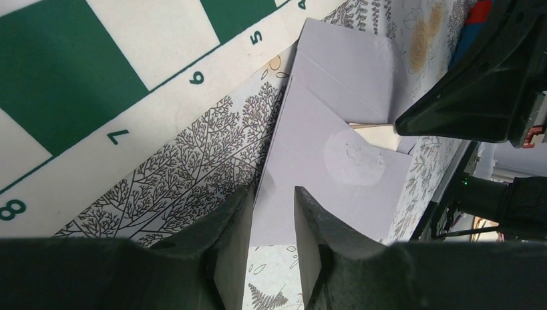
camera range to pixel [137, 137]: 4.2 inches
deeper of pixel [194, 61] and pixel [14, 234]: pixel [194, 61]
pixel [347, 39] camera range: 7.3 inches
